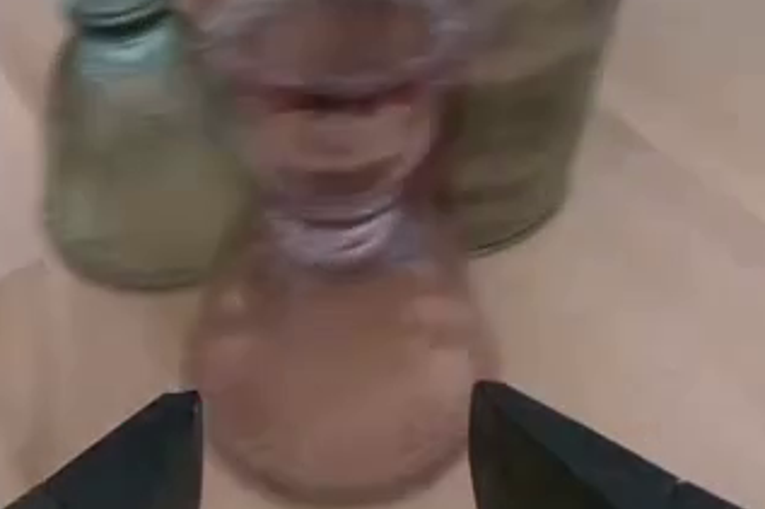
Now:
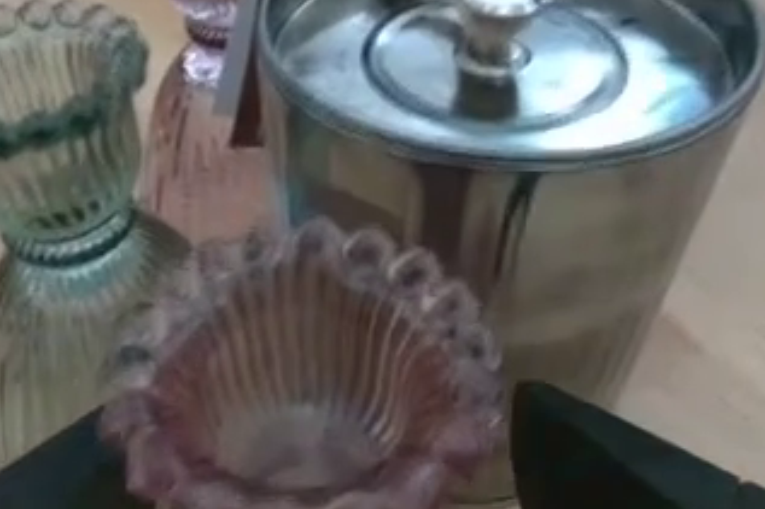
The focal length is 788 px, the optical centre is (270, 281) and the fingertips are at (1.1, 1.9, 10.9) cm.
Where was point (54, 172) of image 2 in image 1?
out of view
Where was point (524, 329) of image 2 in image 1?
[479, 68]
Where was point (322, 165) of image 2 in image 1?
out of view
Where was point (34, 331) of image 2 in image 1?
[95, 107]
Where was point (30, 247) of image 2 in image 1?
[93, 20]
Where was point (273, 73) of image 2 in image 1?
out of view
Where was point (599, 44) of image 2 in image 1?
out of view
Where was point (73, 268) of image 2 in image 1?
[124, 46]
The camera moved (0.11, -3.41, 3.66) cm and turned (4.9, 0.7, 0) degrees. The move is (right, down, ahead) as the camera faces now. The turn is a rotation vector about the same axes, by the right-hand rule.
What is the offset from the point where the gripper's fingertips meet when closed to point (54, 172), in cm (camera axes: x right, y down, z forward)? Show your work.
Same point in image 1: out of view, so can't triangulate
Depth ~ 11.5 cm
Right of the camera = (x - centre x) * depth / focal length = (54 - 270) * 11.5 / 788 = -3.2 cm
Down from the camera = (y - centre y) * depth / focal length = (172 - 281) * 11.5 / 788 = -1.6 cm
Offset = (right, down, depth) - fingertips = (-3.2, -1.6, 11.5) - (1.1, 1.9, 10.9) = (-4.3, -3.5, 0.6) cm
Would the fingertips close on that exact spot? no
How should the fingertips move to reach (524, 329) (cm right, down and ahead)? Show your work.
Same point in image 1: (479, 68)
Lens distortion: small
With the camera's turn undone = (479, 68) rotated by (-4.9, -0.7, 0) degrees = (465, 139)
Shift in y = 139 - 329 = -190 px
Pixels from centre = 139 - 281 = -142 px
Depth = (focal length * move down - pixels from centre * move ahead) / shift = (788 * (-3.41) - (-142) * 3.66) / (-190) = (-2687.08 - (-519.72)) / (-190) = -2167.36 / (-190) = 11.4 cm
Right of the camera = (x - centre x) * depth / focal length = (524 - 270) * 11.4 / 788 = 3.7 cm
Down from the camera = (y - centre y) * depth / focal length = (329 - 281) * 11.4 / 788 = 0.7 cm
Offset = (right, down, depth) - fingertips = (3.7, 0.7, 11.4) - (1.1, 1.9, 10.9) = (2.6, -1.2, 0.5) cm
Would the fingertips close on that exact spot? maybe
